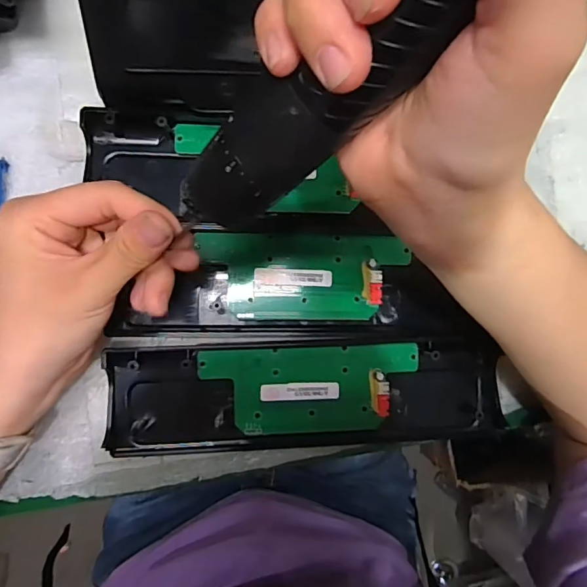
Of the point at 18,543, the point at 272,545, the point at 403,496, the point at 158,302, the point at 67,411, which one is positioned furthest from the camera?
the point at 18,543

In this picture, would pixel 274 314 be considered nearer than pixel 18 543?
Yes

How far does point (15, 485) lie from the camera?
28.5 cm

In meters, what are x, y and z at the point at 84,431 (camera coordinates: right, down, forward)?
(-0.129, 0.085, 0.285)

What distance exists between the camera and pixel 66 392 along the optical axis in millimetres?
285

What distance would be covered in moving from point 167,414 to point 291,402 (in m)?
0.078

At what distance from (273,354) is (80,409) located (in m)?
0.123

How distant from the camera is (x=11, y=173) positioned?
0.935 feet

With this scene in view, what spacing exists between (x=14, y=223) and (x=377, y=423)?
0.750 feet

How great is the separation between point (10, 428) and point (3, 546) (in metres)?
1.028

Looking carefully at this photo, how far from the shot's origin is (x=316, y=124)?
0.470 feet

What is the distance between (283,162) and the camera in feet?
0.502

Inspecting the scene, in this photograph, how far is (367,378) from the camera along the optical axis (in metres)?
0.294

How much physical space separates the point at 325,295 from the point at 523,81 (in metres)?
0.196

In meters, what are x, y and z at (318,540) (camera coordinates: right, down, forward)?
(0.021, 0.207, 0.389)

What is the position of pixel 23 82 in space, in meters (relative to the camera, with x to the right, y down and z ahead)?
(-0.169, -0.132, 0.290)

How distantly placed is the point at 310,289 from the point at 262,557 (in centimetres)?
23.2

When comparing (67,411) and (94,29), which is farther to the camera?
(67,411)

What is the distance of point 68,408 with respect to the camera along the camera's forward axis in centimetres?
28.3

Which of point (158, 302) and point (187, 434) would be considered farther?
point (187, 434)

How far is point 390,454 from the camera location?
476 mm

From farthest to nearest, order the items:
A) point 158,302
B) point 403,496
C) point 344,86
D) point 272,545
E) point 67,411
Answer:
point 403,496 > point 272,545 > point 67,411 > point 158,302 > point 344,86

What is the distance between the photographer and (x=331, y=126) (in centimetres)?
14.6
